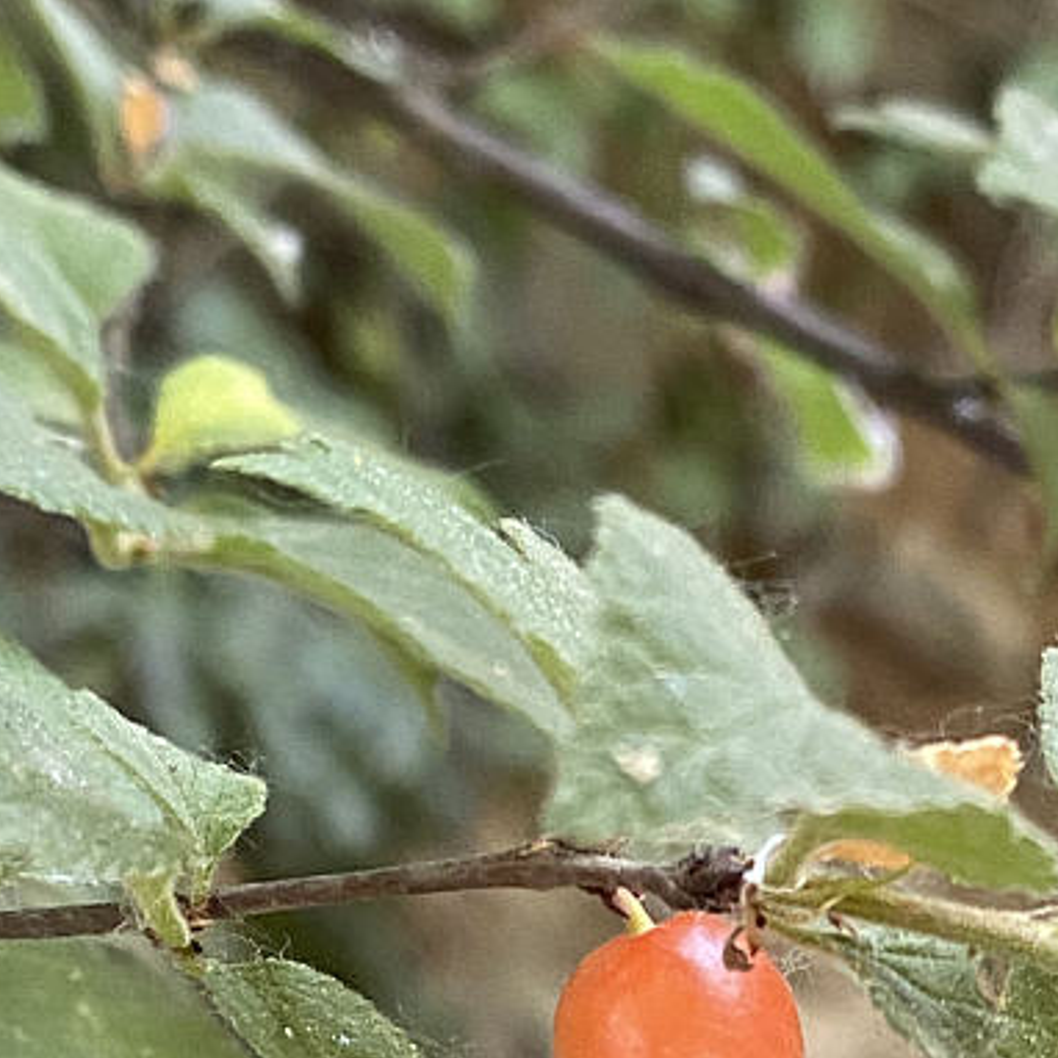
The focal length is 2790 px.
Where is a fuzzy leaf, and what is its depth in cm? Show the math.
Position in the image: (743, 732)
Opposite edges: (594, 643), (1048, 887)
Size in pixels = √((1048 - 594)² + (887 - 643)²) = 515 px
Actual size ≈ 2.1 cm
Distance from the camera = focal length × actual size / size in pixels = 2790 × 2.1 / 515 = 11.4 cm
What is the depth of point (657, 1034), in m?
0.13
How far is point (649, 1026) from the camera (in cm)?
12.9
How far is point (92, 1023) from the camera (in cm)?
15.6
